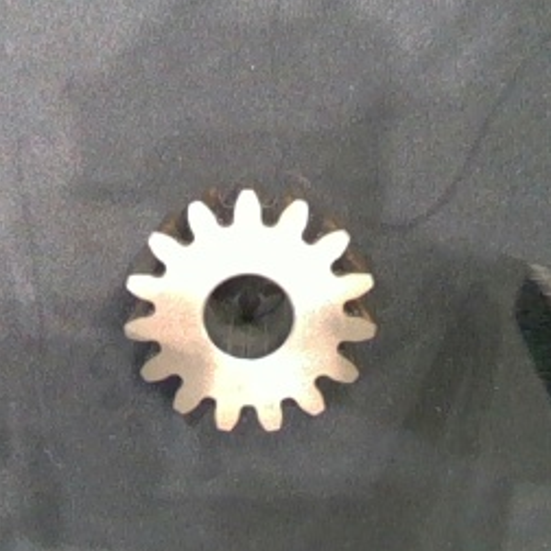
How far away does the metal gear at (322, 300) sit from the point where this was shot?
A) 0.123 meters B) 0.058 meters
A) 0.123 meters

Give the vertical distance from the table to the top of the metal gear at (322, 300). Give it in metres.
0.018 meters

